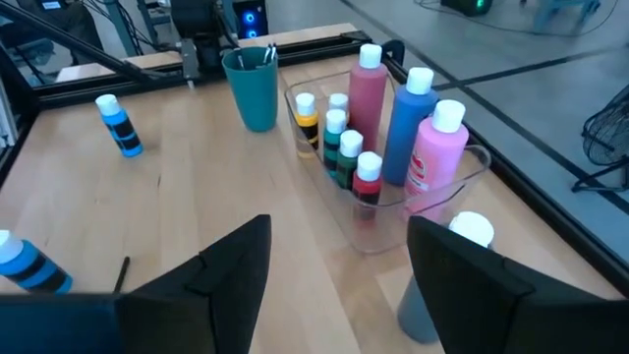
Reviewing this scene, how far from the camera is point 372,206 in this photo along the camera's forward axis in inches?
11.88

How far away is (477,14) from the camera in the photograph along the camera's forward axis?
3.14 metres

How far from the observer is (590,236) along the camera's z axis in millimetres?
375

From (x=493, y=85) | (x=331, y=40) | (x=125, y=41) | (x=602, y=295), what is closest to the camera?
(x=602, y=295)

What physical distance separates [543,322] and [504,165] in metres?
0.47

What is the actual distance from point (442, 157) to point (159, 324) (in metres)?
0.32

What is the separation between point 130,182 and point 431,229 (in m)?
0.50

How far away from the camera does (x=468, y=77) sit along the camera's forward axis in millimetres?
2343

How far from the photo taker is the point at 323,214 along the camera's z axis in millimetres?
431

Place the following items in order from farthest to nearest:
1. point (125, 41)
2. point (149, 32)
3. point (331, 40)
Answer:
1. point (149, 32)
2. point (125, 41)
3. point (331, 40)

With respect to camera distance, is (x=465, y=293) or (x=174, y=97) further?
(x=174, y=97)

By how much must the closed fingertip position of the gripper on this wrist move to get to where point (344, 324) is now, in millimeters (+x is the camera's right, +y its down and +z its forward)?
(22, 136, 221)

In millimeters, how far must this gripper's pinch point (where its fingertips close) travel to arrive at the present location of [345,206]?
278

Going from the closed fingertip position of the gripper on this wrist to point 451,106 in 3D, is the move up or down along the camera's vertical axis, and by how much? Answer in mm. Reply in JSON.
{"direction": "up", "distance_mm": 85}

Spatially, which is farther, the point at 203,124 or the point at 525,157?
the point at 525,157

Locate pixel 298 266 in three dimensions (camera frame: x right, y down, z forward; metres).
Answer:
(-0.017, 0.108, 0.378)

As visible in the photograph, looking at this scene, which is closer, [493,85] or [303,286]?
[303,286]

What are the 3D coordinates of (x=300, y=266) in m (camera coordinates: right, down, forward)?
(-0.015, 0.108, 0.378)

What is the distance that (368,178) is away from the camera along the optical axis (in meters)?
0.36

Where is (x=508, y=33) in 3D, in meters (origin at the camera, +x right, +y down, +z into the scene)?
(1.767, -1.272, 2.860)

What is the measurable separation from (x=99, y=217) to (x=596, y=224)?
183.7 centimetres

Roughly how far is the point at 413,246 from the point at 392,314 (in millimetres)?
271

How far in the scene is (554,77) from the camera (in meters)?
2.30

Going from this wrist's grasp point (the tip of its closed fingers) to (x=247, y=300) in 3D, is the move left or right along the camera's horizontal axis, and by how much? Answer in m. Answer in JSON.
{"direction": "left", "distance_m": 0.027}

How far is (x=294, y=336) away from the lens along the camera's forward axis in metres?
0.32

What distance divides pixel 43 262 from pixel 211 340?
38.0cm

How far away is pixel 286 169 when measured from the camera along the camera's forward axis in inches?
19.41
